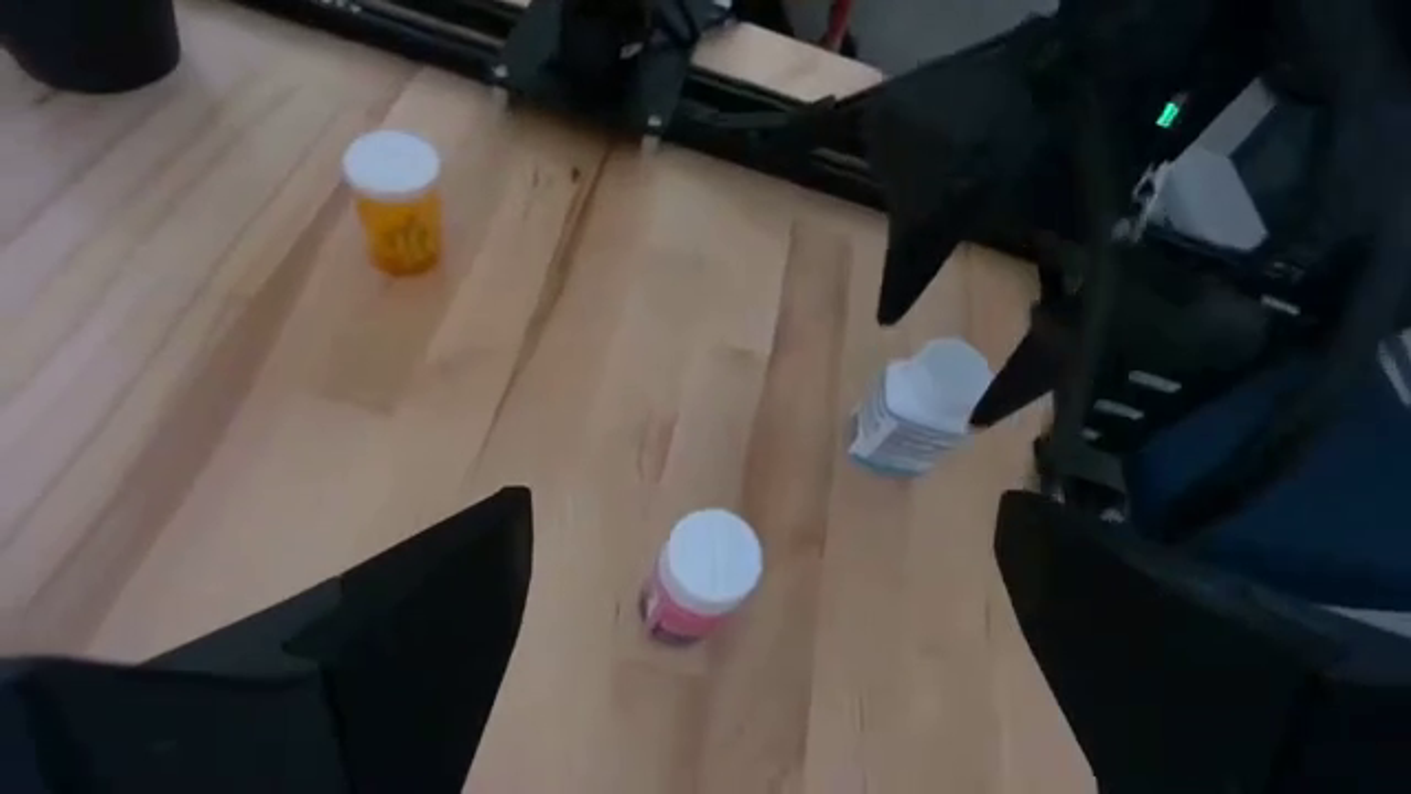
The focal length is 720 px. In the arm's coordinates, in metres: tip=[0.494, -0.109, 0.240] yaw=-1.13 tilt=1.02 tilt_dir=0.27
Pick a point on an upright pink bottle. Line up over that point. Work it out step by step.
Upright pink bottle: pixel (704, 578)
Going straight down, the gripper lands at: (586, 783)
Offset right in the image: about 0.029 m
Offset up in the image: about 0.059 m
Image right, in the arm's axes = (cos(yaw), sin(yaw)) = (cos(-1.13), sin(-1.13)) = (0.427, -0.904)
Image up, in the arm's axes = (-sin(yaw), cos(yaw)) = (0.904, 0.427)
Move = offset right * image right + offset up * image up = 0.029 * (0.427, -0.904) + 0.059 * (0.904, 0.427) = (0.066, -0.001) m
Goal = tip + move = (0.494, -0.109) + (0.066, -0.001) = (0.560, -0.110) m
Length of the move = sqrt(0.066^2 + (-0.001)^2) = 0.066 m
Lined up before the move (within 0.02 m)? 0.066 >= 0.02, so no
